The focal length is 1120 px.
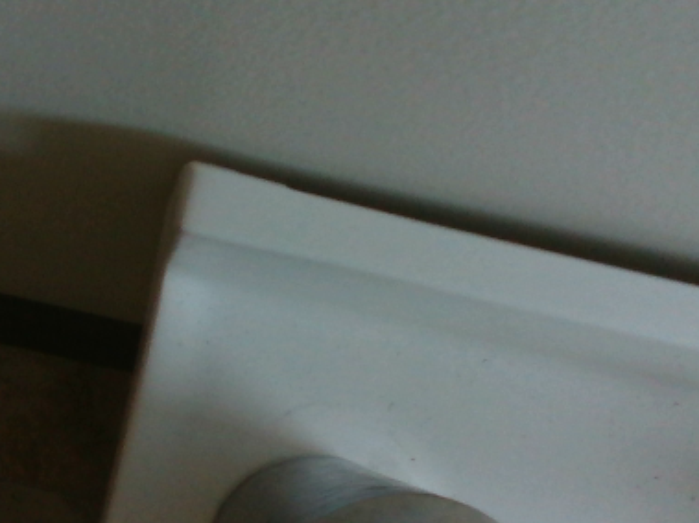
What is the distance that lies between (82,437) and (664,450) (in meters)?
0.869

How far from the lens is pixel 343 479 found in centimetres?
29.1

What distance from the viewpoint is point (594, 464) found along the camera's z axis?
1.166 ft

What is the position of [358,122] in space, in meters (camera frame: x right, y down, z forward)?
(0.002, -0.032, 0.254)

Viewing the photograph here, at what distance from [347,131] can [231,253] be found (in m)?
0.056

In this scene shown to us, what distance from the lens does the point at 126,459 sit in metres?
0.331

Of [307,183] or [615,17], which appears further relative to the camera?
[307,183]

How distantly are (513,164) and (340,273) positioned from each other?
0.058 meters

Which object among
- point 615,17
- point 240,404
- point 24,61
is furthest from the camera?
point 240,404

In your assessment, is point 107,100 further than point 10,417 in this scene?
No

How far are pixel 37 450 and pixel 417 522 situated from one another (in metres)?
0.983

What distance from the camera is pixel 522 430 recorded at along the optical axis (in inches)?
13.87

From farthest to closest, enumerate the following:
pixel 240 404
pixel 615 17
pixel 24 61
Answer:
1. pixel 240 404
2. pixel 24 61
3. pixel 615 17

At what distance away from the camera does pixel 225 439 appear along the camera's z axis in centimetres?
33.6

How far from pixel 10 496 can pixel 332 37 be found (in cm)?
100.5

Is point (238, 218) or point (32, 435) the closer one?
point (238, 218)

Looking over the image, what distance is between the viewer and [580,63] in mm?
206

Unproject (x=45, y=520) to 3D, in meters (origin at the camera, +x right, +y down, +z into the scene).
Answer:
(-0.310, 0.265, 1.121)

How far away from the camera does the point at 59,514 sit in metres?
1.124

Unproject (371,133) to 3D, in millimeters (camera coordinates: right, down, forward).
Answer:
(5, -30, 260)

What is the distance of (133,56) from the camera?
0.796 ft

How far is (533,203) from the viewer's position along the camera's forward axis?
289 mm

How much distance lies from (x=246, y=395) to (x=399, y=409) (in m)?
0.048
